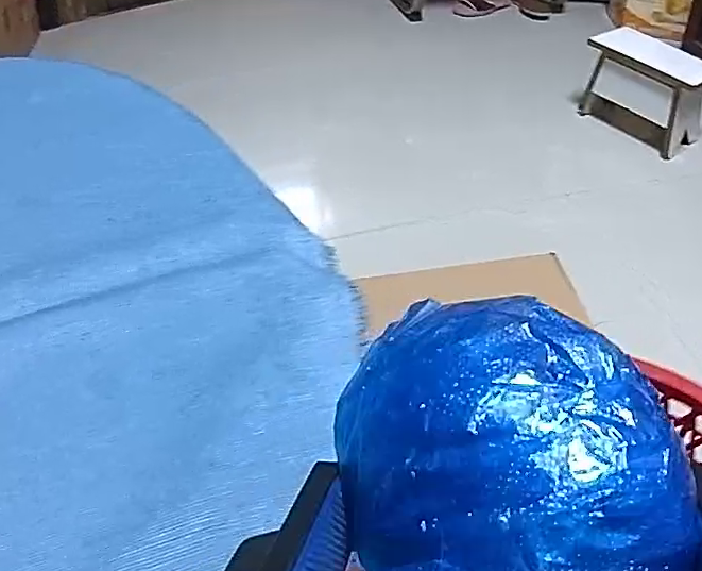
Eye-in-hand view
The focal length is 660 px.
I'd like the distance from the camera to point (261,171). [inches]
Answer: 57.2 in
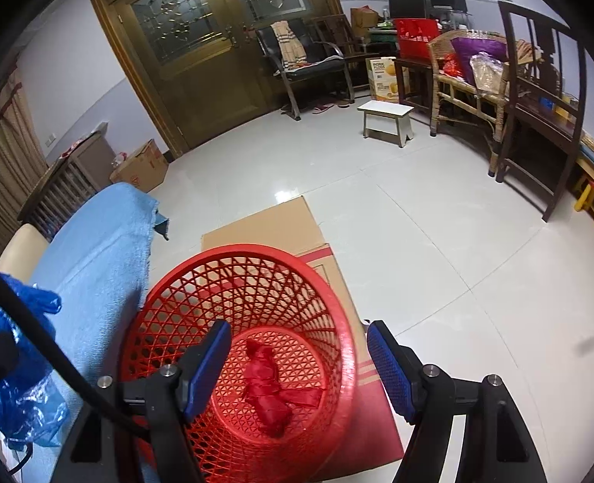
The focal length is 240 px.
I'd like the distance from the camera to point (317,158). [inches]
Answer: 54.6 in
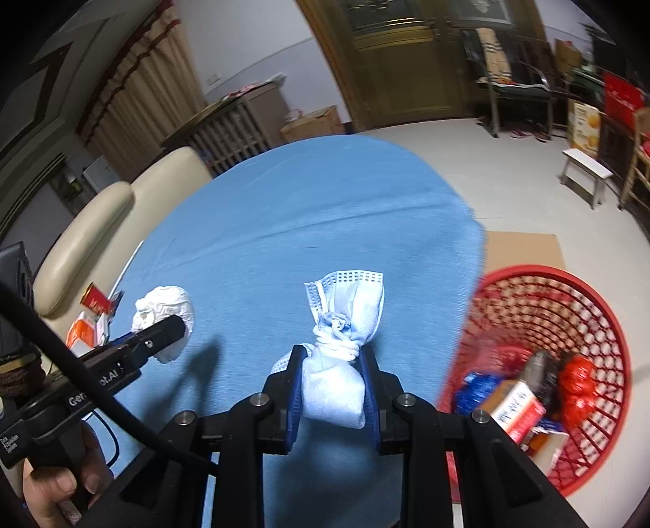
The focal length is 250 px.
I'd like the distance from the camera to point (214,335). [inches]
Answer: 9.8 in
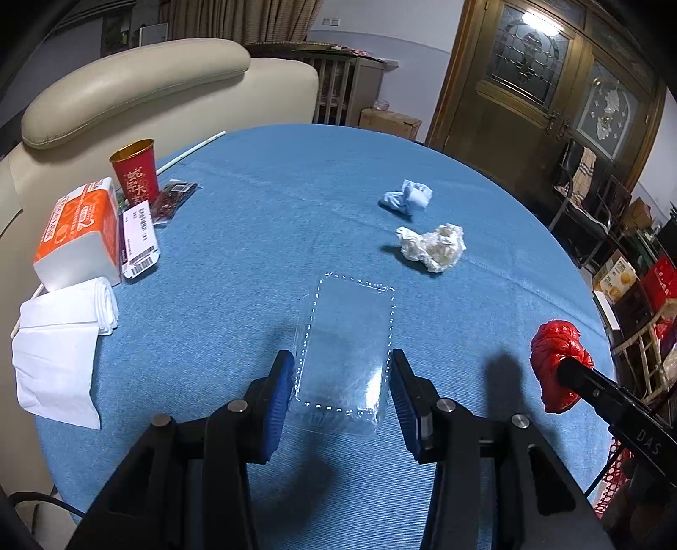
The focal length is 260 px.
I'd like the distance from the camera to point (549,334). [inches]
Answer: 5.6 in
